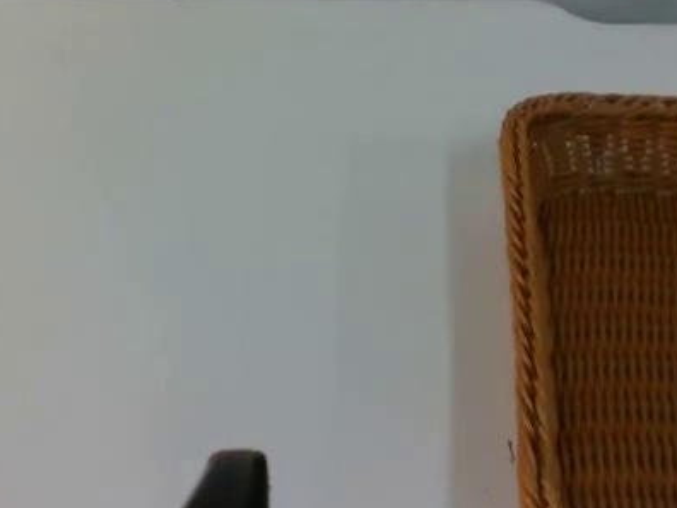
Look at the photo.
Give the depth of the basket near <676, 336> relative to the camera. Give it in centimetres. Leave out the unit.

57.3

So how far is the basket near <676, 336> from pixel <423, 430> (centimetres)? Leave out the unit.

14.8

Say the depth of pixel <423, 430>. Give it in centimetres. Leave out the unit.

54.4

